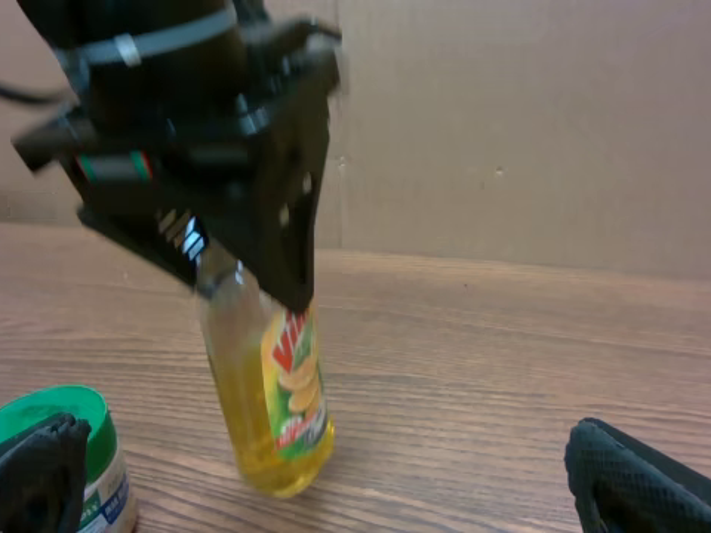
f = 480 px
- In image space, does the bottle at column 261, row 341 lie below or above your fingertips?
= above
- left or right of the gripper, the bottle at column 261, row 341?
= left
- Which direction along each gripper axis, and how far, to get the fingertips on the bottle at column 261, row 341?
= left 0.034 m, down 0.046 m, forward 0.104 m
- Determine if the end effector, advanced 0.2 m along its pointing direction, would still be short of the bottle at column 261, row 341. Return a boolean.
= false
